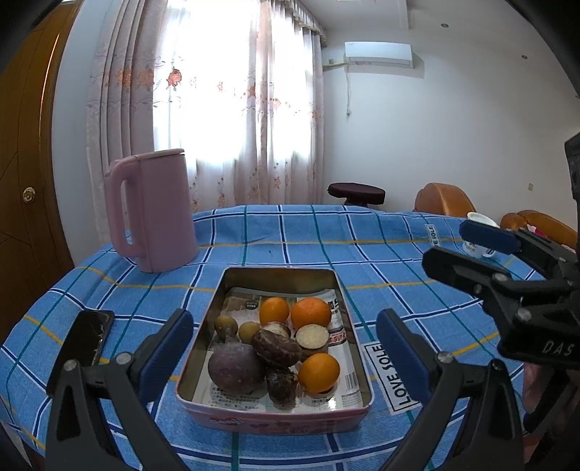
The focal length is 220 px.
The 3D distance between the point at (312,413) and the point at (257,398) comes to 71 mm.
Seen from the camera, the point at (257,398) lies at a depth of 165 mm.
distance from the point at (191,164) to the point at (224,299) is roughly 1001 mm
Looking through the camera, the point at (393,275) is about 353 mm away.
